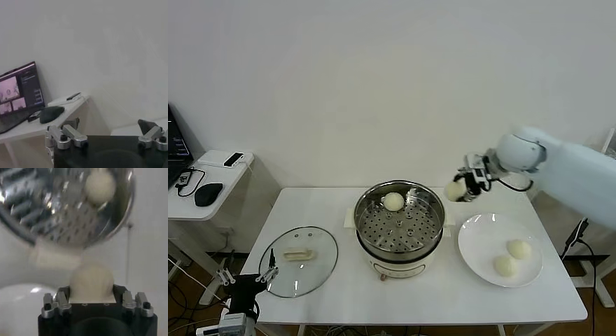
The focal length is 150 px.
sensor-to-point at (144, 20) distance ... 600 millimeters
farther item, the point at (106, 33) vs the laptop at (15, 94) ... the laptop at (15, 94)
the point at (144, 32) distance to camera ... 609 millimeters
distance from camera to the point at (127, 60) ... 657 millimeters
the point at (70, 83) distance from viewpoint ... 791 millimeters
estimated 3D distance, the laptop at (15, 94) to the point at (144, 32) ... 764 millimeters
